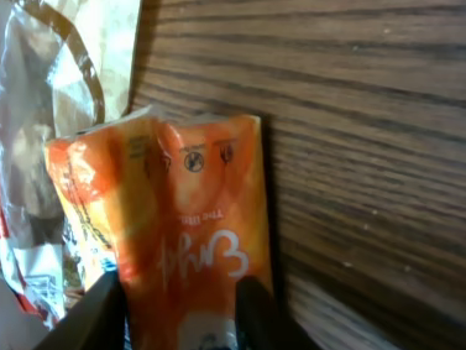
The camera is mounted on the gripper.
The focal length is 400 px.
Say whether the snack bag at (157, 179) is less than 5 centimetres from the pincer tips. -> yes
